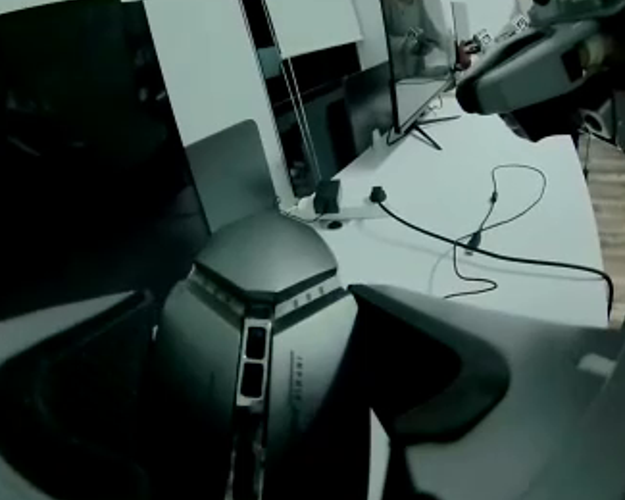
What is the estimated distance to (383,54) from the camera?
49.05 inches

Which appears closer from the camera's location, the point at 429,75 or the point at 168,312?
the point at 168,312

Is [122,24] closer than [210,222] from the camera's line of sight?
Yes

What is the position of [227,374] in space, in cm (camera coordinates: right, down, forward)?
(-2.8, 4.5, 10.3)

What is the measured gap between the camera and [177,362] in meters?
0.105

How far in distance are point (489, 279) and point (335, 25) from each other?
1.208 m

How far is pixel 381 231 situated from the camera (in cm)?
58.3

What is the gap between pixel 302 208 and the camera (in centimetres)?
65.2

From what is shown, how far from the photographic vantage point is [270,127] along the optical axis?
0.831 m

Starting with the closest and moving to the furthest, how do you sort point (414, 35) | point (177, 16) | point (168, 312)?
1. point (168, 312)
2. point (177, 16)
3. point (414, 35)

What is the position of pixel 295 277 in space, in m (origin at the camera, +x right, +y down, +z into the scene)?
(-0.006, 0.010, 0.112)

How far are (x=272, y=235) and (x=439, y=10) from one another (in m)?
1.250

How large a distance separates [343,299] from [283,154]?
87.6 cm

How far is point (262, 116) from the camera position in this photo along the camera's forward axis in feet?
2.606

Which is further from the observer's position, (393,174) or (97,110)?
(393,174)

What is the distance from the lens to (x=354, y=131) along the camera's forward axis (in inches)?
32.12

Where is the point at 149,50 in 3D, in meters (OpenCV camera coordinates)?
(-0.159, -0.190, 0.207)

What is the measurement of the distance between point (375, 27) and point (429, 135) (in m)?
0.749

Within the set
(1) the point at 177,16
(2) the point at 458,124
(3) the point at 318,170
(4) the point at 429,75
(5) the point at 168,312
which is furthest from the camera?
(3) the point at 318,170

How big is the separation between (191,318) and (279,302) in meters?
0.034

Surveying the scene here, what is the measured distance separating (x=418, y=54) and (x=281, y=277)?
0.900 meters

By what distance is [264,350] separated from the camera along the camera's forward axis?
109mm

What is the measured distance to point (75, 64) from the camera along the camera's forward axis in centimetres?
16.1
